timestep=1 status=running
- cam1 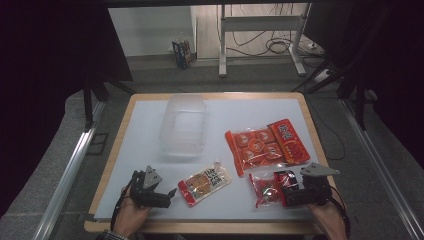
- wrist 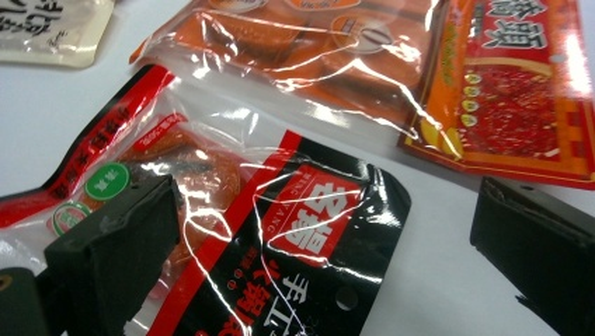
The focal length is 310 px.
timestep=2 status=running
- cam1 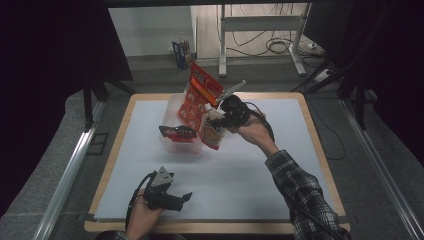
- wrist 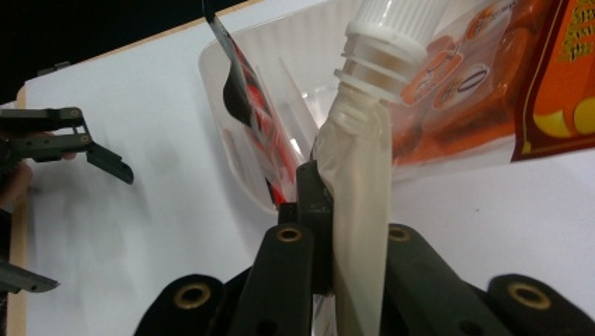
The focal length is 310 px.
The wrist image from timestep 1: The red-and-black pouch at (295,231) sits 4.8 inches from the camera.
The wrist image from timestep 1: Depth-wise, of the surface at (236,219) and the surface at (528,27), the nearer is the surface at (236,219).
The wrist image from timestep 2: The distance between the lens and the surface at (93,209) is 11.3 inches.
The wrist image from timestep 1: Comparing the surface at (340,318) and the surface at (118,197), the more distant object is the surface at (340,318).
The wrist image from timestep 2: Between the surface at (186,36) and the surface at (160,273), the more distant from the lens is the surface at (186,36).
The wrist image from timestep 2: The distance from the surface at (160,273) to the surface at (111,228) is 2.7 inches.
